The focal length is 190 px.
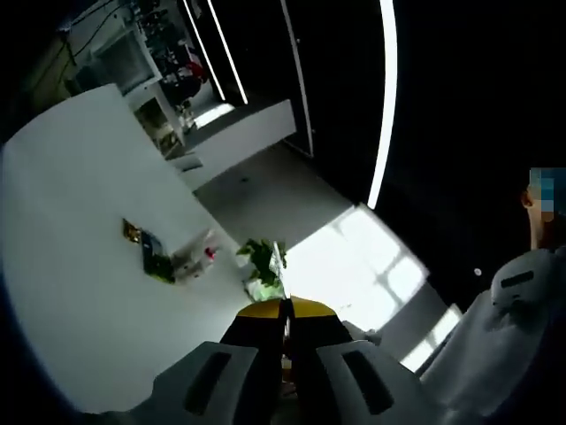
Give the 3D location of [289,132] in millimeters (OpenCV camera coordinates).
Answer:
(62, -1507, 3329)

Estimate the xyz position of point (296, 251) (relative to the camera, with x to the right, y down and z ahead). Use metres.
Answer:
(0.156, 0.582, 2.798)

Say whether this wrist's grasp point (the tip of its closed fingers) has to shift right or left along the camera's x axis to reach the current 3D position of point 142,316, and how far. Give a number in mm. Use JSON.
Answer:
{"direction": "left", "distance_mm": 272}

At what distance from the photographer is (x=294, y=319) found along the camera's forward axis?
3.29 inches

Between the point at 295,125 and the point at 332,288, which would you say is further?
the point at 295,125

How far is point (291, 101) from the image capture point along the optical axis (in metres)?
2.979

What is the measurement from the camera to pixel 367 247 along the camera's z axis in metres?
2.649

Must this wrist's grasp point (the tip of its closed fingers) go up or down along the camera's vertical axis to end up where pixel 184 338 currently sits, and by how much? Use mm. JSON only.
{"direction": "down", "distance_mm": 235}

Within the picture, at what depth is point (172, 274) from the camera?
17.18 inches

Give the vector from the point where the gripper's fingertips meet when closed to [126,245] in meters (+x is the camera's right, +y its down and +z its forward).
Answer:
(-0.365, 0.026, 0.187)

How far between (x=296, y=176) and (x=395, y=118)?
7.641 ft

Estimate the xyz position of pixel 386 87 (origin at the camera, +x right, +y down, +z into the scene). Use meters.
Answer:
(0.864, -1.083, 1.191)

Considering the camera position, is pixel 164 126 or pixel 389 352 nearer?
pixel 389 352

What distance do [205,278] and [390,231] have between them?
9.458 feet

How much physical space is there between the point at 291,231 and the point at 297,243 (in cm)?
22.6

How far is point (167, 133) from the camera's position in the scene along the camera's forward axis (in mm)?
3371

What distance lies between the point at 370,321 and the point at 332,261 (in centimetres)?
105.4

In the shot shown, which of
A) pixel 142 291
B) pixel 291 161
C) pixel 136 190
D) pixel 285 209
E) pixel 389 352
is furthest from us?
pixel 291 161

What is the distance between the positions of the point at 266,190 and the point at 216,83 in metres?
4.622

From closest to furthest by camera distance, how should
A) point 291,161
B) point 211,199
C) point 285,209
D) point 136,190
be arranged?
1. point 136,190
2. point 285,209
3. point 211,199
4. point 291,161

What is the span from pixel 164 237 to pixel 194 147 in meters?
2.417

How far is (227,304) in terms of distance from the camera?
68.3cm

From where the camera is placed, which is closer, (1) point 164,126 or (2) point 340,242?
(2) point 340,242

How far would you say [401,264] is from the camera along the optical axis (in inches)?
93.94

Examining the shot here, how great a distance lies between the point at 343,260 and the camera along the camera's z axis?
8.547ft

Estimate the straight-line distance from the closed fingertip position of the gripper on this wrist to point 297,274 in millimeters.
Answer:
2618

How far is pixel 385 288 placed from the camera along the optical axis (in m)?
2.253
